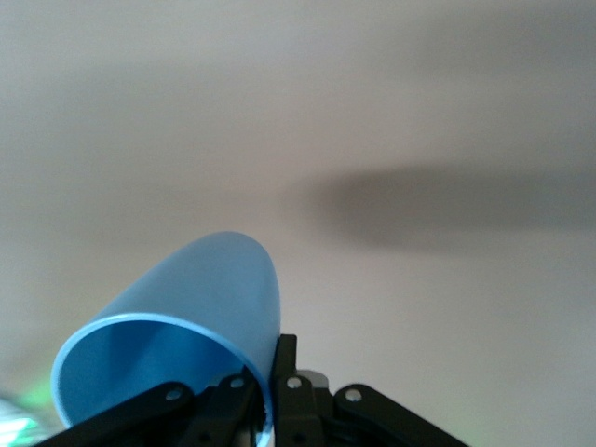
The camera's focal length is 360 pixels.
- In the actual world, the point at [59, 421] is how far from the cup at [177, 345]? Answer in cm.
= 75.7
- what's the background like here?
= plain pale surface with soft shadows
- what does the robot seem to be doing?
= grasping or moving a cup
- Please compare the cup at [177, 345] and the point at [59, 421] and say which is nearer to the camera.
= cup at [177, 345]
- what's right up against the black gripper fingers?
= a blue cup
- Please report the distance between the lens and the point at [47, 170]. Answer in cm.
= 35.3
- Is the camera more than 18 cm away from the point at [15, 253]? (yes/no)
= yes
